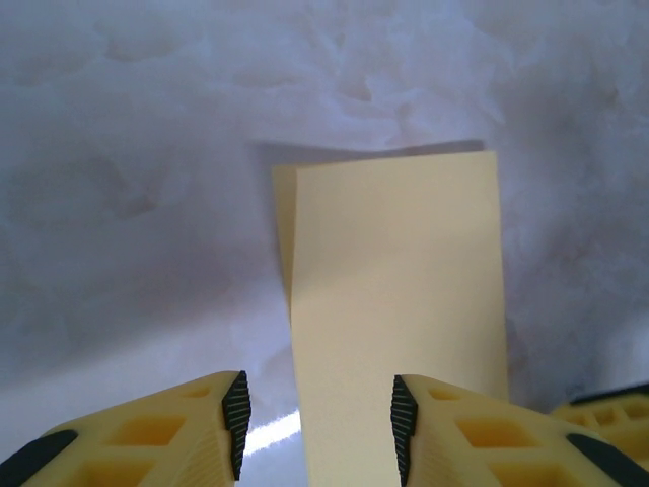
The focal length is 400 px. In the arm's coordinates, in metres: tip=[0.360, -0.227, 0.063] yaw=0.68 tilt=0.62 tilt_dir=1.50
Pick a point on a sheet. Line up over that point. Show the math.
Sheet: pixel (401, 304)
Where the gripper would land: (260, 344)
Gap right in the image ≈ 0.058 m
Gap up in the image ≈ 0.011 m
Image right, in the arm's axes = (cos(yaw), sin(yaw)) = (cos(0.68), sin(0.68)) = (0.778, 0.629)
Image up, in the arm's axes = (-sin(yaw), cos(yaw)) = (-0.629, 0.778)
Move = gap right * image right + gap up * image up = 0.058 * (0.778, 0.629) + 0.011 * (-0.629, 0.778) = (0.038, 0.045) m
New position = tip + move = (0.360, -0.227) + (0.038, 0.045) = (0.398, -0.182) m
Distance to move = sqrt(0.038^2 + 0.045^2) = 0.059 m
Lined up before the move (within 0.02 m)? 0.059 >= 0.02, so no
